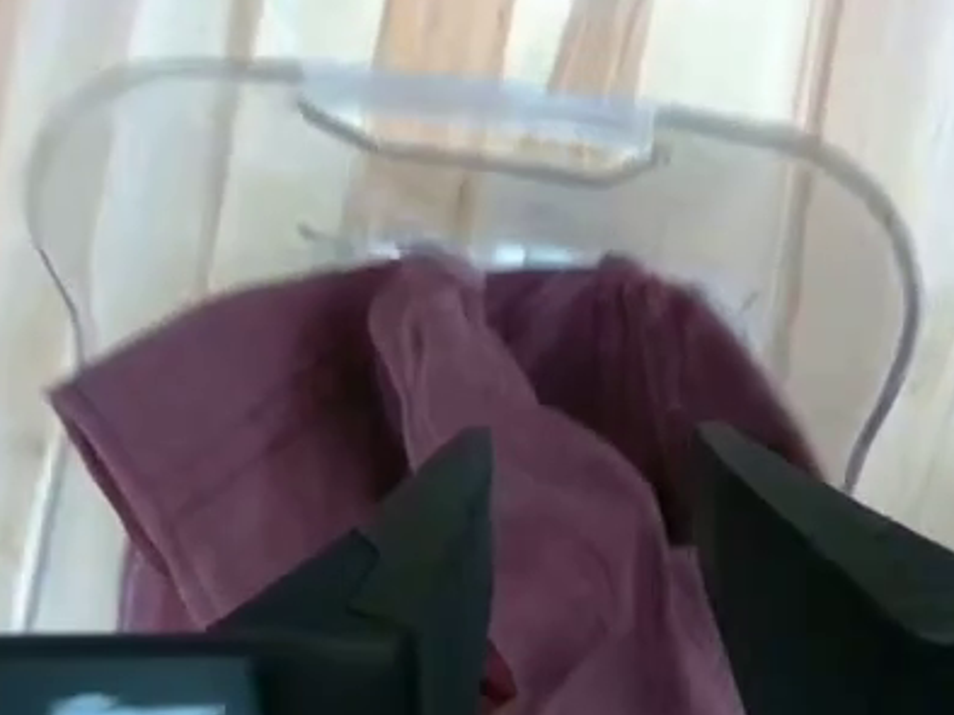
Should the end effector go left or right so it's aligned with the maroon hat at <330, 425>? Tell me briefly.

Going by the photo, left.

Advance the TCP 120 millimeters along its approach direction: would it remain short of the maroon hat at <330, 425>? (yes/no)

No

